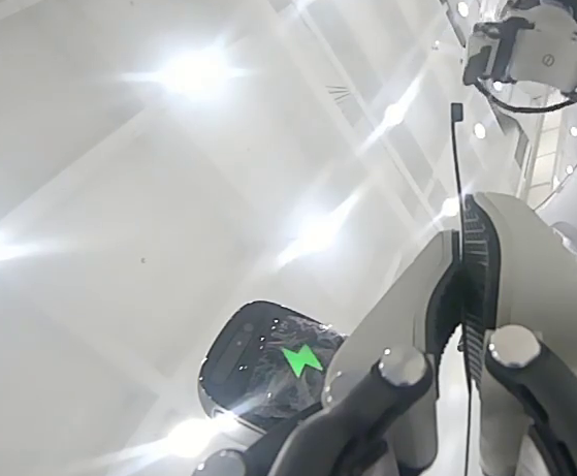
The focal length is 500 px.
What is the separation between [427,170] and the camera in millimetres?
5019

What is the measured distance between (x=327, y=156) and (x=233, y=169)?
2.858 feet

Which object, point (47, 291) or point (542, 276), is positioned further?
point (47, 291)

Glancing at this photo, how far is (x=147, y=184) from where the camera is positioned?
348.3cm

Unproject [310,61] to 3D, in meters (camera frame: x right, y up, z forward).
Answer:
(0.202, 1.493, 4.274)

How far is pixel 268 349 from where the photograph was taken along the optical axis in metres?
0.648

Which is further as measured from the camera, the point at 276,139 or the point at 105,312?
the point at 276,139

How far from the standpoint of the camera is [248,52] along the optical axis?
3969 millimetres

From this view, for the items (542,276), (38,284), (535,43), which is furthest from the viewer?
(38,284)

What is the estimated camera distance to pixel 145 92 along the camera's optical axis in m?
3.543

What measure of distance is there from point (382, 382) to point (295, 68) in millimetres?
4340

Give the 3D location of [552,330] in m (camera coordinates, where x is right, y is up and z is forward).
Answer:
(0.052, -0.019, 0.089)

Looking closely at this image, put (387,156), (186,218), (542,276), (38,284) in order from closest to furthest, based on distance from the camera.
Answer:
1. (542,276)
2. (38,284)
3. (186,218)
4. (387,156)

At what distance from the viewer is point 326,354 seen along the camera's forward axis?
642 mm

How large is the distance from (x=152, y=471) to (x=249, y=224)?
5.562 feet

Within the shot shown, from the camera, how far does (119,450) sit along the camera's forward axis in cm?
324.3

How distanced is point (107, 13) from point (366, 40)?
2.302 metres

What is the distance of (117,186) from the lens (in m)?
3.387

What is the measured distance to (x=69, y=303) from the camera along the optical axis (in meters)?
3.195

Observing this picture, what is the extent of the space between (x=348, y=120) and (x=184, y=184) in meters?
1.615

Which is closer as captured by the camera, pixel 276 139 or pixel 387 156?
pixel 276 139

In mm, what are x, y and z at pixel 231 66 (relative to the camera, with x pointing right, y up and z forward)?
(-388, 1267, 3889)

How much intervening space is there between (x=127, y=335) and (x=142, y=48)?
183.1 cm
